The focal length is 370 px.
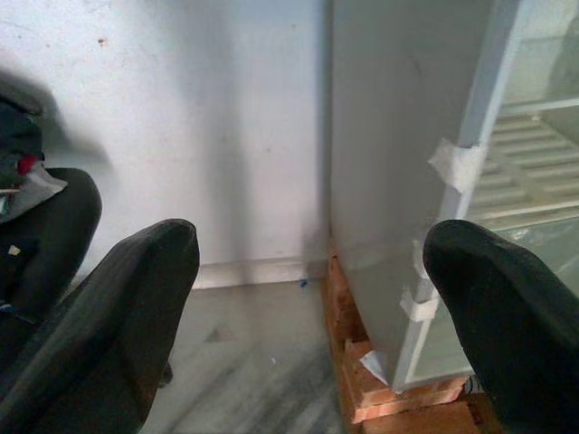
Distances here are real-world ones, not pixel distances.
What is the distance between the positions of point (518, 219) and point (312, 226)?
0.496m

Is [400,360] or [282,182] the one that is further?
[282,182]

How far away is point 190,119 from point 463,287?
2.340 ft

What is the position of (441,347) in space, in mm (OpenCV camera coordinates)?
(258, 221, 620)

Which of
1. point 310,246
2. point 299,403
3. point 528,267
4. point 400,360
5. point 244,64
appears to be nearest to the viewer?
point 528,267

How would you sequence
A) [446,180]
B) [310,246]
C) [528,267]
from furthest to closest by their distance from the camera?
[310,246]
[446,180]
[528,267]

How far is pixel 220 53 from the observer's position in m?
0.653

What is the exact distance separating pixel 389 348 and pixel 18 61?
2.592 ft

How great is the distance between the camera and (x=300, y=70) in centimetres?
68.6

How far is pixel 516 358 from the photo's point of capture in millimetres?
67

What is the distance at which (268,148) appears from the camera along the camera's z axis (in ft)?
2.566

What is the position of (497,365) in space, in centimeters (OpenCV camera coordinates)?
(4.1, 3.0, 7.3)

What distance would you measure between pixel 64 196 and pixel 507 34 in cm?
63.2

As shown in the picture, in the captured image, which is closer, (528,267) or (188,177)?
(528,267)

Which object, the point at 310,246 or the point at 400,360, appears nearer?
the point at 400,360

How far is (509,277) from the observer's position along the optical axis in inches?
2.73

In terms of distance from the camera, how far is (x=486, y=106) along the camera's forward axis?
0.973 ft

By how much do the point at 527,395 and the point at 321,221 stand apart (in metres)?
0.852

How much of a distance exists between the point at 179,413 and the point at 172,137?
1.914ft

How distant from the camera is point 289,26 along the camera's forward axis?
636mm

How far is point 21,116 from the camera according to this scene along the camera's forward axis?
22.83 inches

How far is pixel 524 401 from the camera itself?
0.216 ft

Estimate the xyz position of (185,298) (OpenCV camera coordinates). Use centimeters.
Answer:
(-2.8, 2.2, 9.8)
